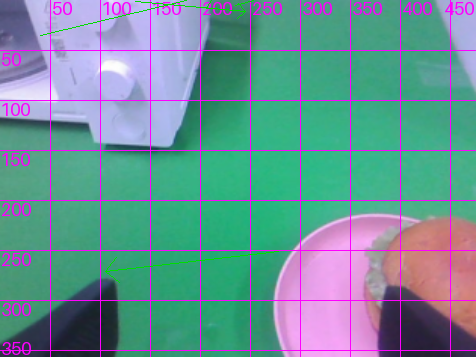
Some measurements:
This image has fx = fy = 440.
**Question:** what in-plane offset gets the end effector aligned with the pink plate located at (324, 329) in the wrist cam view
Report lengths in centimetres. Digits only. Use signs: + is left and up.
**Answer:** (-6.6, -17.4)

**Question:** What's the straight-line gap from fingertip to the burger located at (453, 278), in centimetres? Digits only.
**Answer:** 24.6

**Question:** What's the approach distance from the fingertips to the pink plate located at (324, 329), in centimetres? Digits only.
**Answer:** 22.2

